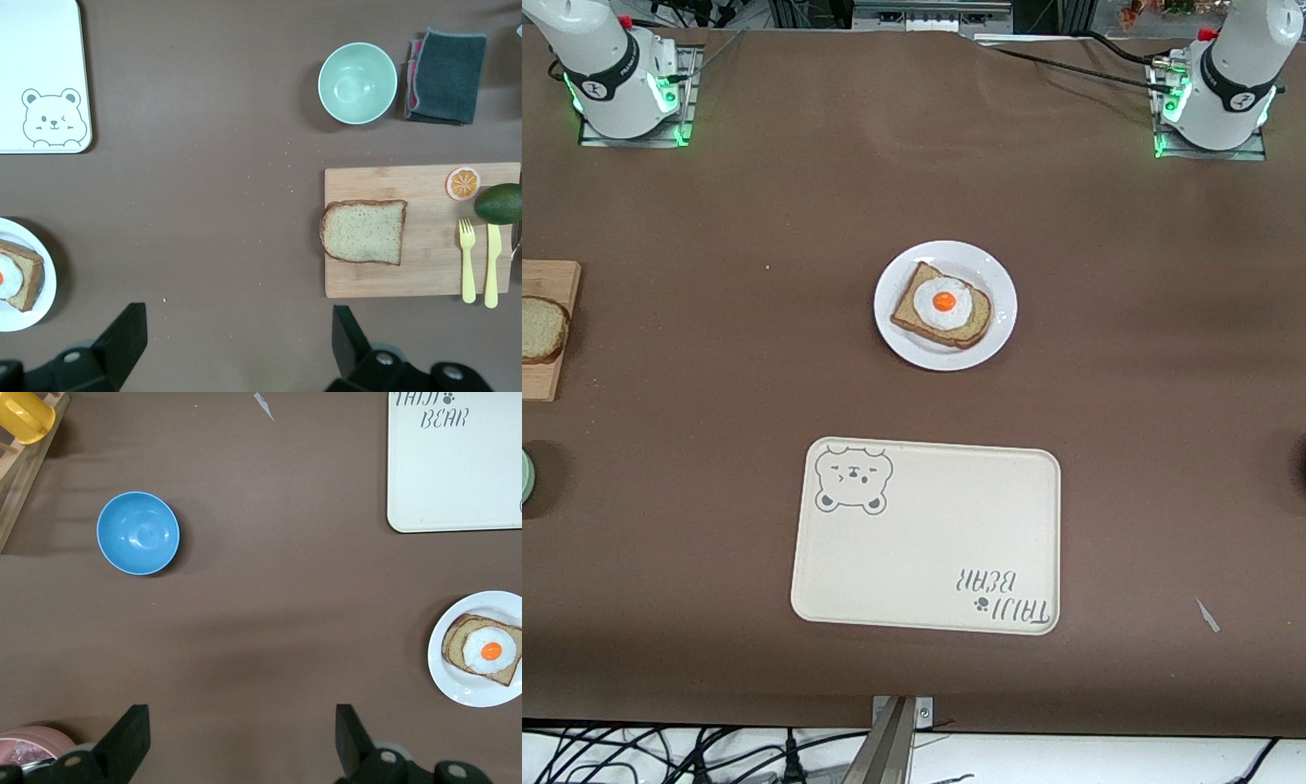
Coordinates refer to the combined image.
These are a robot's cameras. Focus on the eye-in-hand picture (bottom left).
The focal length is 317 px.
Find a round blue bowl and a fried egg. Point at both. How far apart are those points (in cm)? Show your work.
Round blue bowl: pixel (138, 533), depth: about 55.2 cm
Fried egg: pixel (486, 650), depth: about 55.2 cm
Offset in the image plane: about 64.7 cm
Depth offset = 55.2 - 55.2 = 0.0 cm
Straight-line distance = sqrt(offset in the image plane^2 + depth offset^2) = sqrt(64.7^2 + 0.0^2) = 64.7 cm
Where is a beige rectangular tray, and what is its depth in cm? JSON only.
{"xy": [453, 482], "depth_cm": 56.0}
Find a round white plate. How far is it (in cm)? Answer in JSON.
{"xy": [457, 682], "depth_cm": 59.4}
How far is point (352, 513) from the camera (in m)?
0.57
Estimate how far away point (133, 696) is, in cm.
60.5
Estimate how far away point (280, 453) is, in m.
0.55
